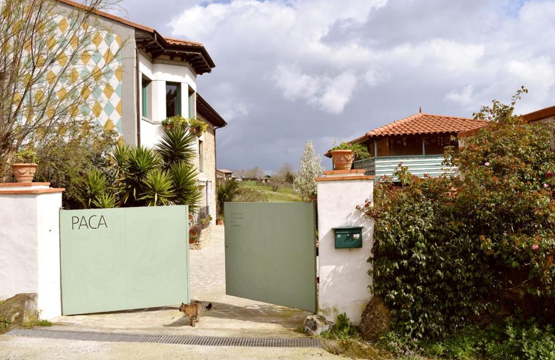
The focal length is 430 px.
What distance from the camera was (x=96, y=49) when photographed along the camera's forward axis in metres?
12.7

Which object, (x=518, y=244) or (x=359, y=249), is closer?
(x=518, y=244)

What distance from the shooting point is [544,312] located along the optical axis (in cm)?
545

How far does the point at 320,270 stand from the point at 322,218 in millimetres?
754

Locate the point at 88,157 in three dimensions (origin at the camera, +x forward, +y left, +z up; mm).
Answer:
(11126, 4922, 573)

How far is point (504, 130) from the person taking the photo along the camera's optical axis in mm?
6290

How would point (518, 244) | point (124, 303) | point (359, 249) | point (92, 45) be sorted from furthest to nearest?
point (92, 45) → point (124, 303) → point (359, 249) → point (518, 244)

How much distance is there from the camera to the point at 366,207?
20.0ft

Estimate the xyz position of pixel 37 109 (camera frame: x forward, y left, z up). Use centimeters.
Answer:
(922, 518, 152)

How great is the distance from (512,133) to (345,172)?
2.49 metres

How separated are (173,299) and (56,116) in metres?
5.42

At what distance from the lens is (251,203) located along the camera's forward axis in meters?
7.39

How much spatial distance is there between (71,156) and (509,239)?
9.27 meters

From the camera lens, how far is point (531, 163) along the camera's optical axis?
5.95 meters

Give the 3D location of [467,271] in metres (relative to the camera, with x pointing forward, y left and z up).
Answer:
(5.56, -2.46, -1.18)

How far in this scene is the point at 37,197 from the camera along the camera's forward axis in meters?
6.85

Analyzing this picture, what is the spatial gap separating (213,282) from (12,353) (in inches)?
228

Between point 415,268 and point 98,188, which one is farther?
point 98,188

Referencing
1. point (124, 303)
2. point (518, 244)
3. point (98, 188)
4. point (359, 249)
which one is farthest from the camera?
point (98, 188)

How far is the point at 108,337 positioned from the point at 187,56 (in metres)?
12.2

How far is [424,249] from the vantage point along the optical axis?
5608 millimetres

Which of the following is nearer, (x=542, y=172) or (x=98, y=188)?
(x=542, y=172)

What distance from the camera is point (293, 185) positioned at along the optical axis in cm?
3816
